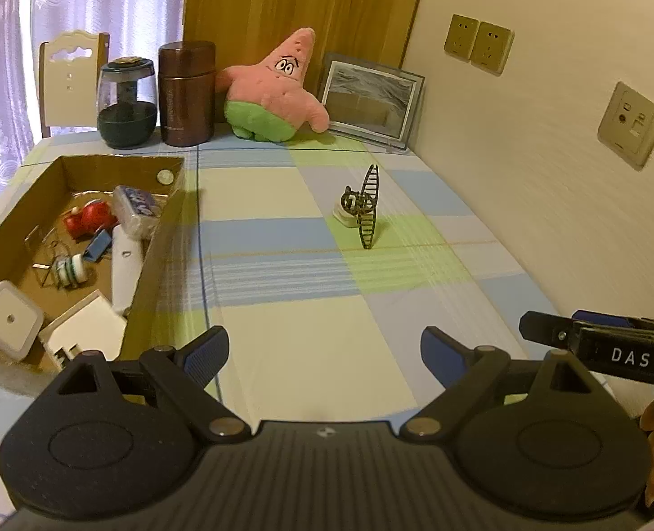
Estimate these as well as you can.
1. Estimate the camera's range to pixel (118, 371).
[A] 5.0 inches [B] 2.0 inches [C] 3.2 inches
C
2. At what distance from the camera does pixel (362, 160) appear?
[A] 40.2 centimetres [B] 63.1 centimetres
B
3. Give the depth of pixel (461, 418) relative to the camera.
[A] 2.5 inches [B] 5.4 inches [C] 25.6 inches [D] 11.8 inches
A
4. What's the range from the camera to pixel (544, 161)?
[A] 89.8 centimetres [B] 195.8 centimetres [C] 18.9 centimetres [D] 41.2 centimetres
D
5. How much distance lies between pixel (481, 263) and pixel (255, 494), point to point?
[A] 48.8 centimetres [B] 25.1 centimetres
A
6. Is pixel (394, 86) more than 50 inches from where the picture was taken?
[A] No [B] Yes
A
